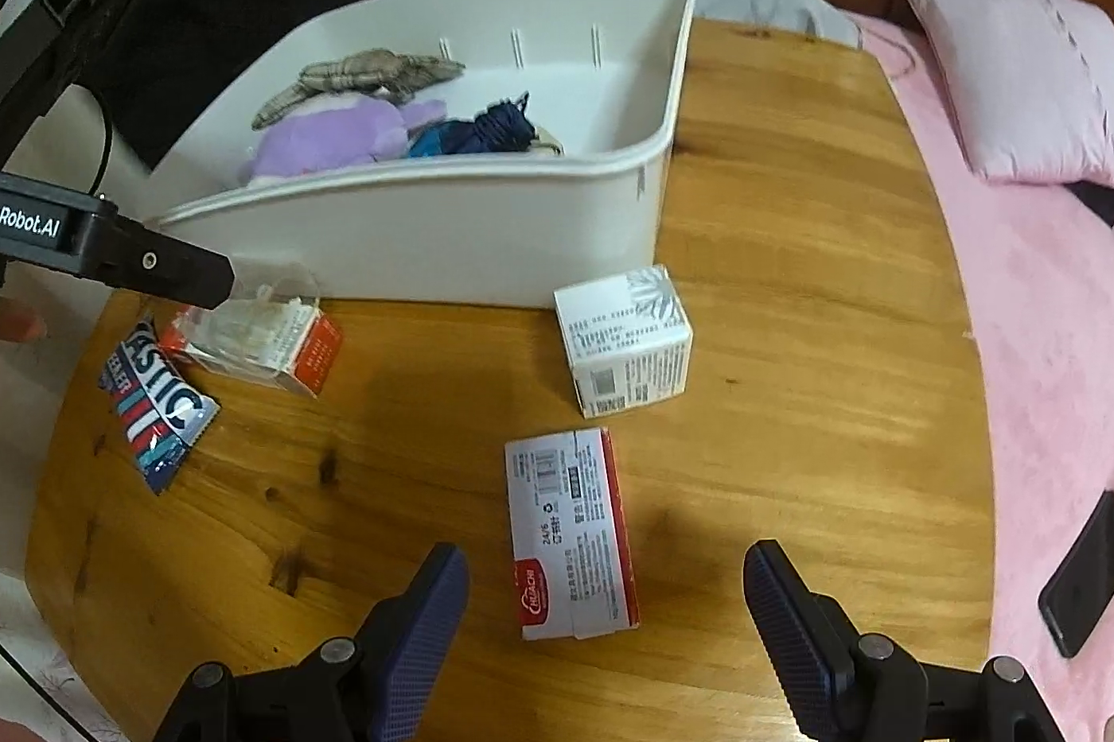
Prompt: gripper aperture needed for the white carton in mm? A rough figure will do. Tell me briefly.
Response: The estimated width of the white carton is 39 mm.

Prompt: Taking depth into account, what's the distance between the flat red-and-white box located at (569, 536) and the white carton located at (623, 341) in mm? A rough figure will do. Reply in plain English.
Response: Straight-line distance, the flat red-and-white box to the white carton: 63 mm.

Prompt: Do you think the flat red-and-white box or the wooden table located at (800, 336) is closer to the camera? Use a full sentence.
Response: Comparing how far the flat red-and-white box and the wooden table are from the camera, the nearer is the flat red-and-white box.

